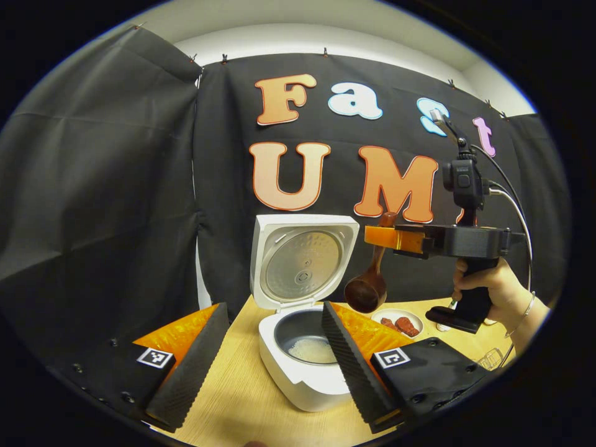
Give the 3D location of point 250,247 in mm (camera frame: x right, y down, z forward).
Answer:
(-216, 125, 883)

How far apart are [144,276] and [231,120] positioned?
86.8 centimetres

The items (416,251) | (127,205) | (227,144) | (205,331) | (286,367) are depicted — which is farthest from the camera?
(227,144)

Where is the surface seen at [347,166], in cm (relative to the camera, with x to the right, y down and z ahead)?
(20.1, -25.6, 74.9)

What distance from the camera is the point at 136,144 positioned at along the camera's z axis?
1.542ft

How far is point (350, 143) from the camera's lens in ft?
2.406

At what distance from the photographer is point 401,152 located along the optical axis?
711mm

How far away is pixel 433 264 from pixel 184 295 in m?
1.177

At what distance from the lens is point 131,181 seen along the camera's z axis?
48.2cm

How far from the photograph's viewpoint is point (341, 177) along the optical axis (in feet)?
2.486

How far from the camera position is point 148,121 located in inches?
19.77

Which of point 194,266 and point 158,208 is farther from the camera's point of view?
point 194,266

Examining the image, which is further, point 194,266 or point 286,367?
point 194,266

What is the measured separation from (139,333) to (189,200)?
0.703 metres

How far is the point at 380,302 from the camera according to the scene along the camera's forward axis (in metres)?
0.288

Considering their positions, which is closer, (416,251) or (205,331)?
(205,331)

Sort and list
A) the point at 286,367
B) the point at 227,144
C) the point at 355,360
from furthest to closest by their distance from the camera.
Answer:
the point at 227,144 > the point at 286,367 > the point at 355,360

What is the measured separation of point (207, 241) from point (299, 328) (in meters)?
0.663

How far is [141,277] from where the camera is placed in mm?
520

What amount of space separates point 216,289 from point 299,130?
96.3 centimetres

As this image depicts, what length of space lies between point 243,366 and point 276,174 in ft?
2.537

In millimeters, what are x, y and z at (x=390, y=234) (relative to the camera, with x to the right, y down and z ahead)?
(112, 14, 219)

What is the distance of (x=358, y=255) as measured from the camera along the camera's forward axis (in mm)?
791
